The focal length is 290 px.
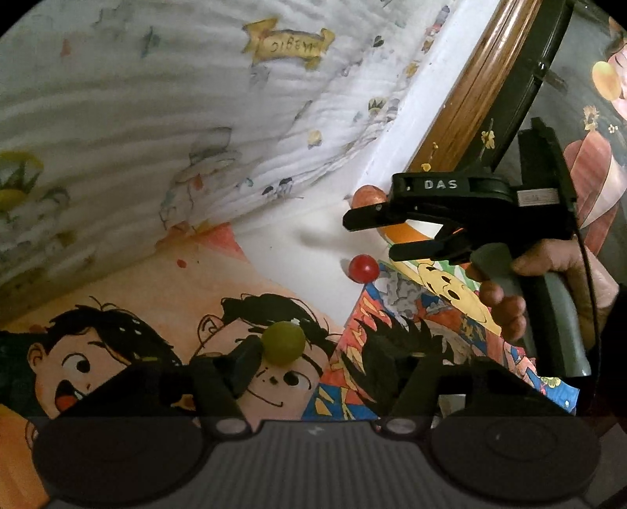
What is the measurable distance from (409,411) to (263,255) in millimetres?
206

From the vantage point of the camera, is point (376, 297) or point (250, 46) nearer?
point (250, 46)

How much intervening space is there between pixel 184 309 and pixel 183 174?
0.081 meters

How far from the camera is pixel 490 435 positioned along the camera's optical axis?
0.048 metres

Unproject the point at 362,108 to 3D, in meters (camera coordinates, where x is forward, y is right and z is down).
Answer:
(0.246, 0.044, -0.157)

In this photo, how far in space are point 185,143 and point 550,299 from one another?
0.225m

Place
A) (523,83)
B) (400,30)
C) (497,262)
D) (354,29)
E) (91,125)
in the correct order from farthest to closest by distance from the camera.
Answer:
1. (523,83)
2. (400,30)
3. (497,262)
4. (354,29)
5. (91,125)

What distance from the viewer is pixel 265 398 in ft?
0.475

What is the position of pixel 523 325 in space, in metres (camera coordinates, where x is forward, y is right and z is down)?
(0.162, 0.144, 0.038)

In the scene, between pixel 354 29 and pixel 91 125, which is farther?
pixel 354 29

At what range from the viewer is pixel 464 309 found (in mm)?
399

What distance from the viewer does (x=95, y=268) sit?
11.2 centimetres

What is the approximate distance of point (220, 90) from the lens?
4.05 inches

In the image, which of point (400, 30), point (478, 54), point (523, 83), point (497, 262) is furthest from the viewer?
point (523, 83)

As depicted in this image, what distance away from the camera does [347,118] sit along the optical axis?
24.2 centimetres

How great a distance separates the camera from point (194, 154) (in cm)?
12.0

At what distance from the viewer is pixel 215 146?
128mm

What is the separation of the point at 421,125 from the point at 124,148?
52.6 centimetres

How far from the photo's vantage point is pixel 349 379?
0.605 feet

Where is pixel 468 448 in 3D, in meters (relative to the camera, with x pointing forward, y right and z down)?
(0.046, 0.032, 0.037)

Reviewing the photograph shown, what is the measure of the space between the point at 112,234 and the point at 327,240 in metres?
0.264

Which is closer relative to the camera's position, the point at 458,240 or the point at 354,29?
the point at 354,29

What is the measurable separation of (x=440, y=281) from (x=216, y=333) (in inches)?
15.07
